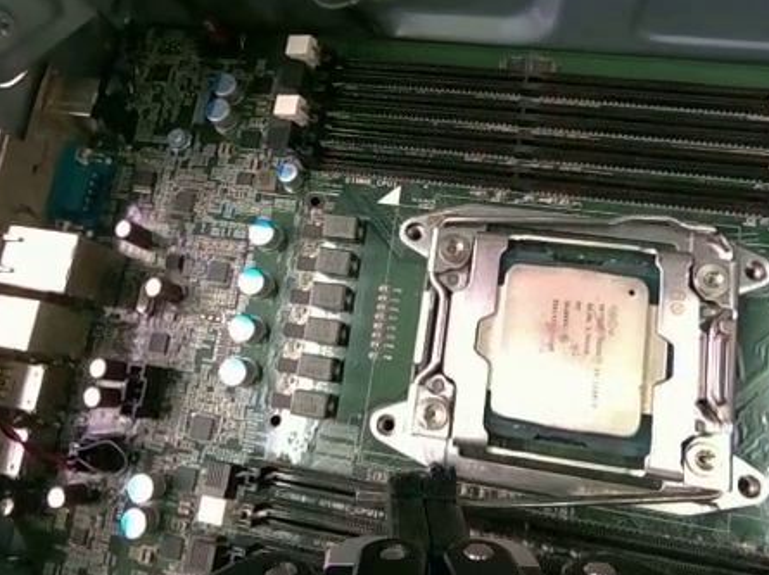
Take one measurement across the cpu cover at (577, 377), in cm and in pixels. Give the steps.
Physical size ≈ 7.5 cm
Edges: (563, 494), (597, 220)
Size in pixels = √((597 − 563)² + (494 − 220)²) = 276 px
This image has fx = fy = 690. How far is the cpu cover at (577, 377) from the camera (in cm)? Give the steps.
Distance = focal length × physical size / size in pixels = 690 × 7.5 / 276 = 18.8 cm
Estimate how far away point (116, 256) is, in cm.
21.2
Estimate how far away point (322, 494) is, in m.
0.186
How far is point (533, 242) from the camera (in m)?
0.194
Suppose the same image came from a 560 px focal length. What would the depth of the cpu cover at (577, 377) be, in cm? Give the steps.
Distance = focal length × physical size / size in pixels = 560 × 7.5 / 276 = 15.2 cm
